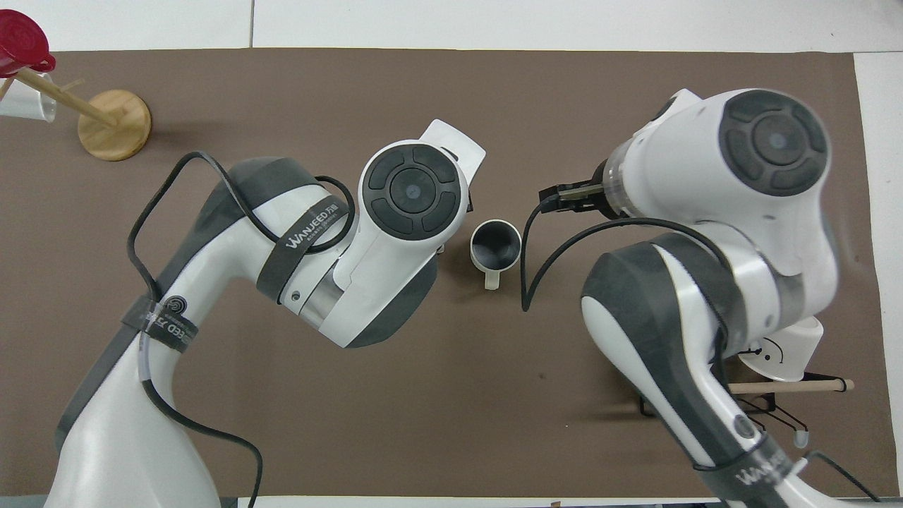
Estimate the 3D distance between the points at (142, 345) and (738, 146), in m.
0.401
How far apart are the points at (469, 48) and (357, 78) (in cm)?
21.6
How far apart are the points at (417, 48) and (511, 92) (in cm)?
19.5
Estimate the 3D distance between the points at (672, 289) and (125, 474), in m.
0.363
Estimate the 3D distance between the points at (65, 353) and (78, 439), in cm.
70.4
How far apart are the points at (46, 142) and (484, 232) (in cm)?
81.8
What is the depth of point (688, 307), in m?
0.322
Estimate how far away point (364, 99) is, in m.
0.887
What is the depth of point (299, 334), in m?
0.843
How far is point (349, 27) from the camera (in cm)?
90.9
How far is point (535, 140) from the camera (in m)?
0.881
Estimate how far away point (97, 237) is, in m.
0.862
